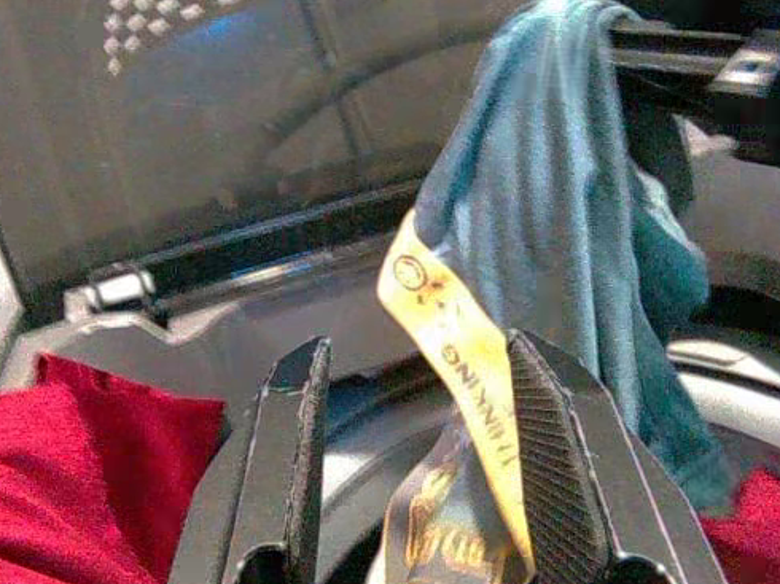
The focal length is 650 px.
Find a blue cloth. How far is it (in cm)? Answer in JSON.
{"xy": [535, 206], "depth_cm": 20.7}
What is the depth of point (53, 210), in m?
0.356
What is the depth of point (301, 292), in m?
0.374
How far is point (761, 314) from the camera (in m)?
0.404
